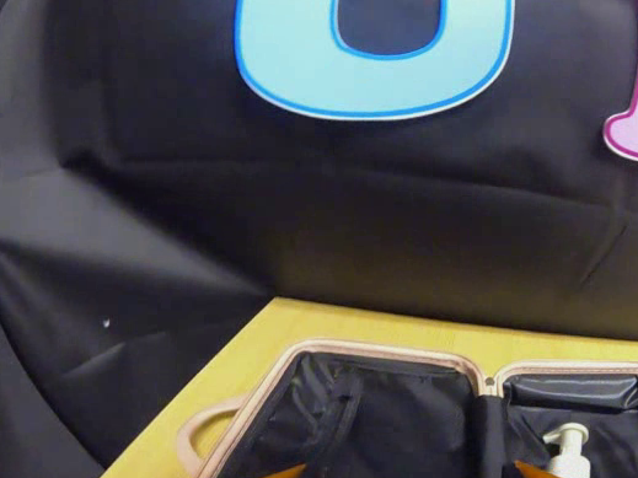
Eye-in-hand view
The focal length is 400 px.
Q: depth from camera for point (365,129)
A rough figure will do.
A: approx. 16 inches
Q: depth from camera for point (239,447)
A rough figure will do.
A: approx. 12 inches
Q: depth from camera for point (365,37)
A rough figure will do.
A: approx. 14 inches
Q: depth from camera for point (234,258)
A rough figure will do.
A: approx. 24 inches
Q: depth from camera for point (311,327)
A rough figure will do.
A: approx. 23 inches
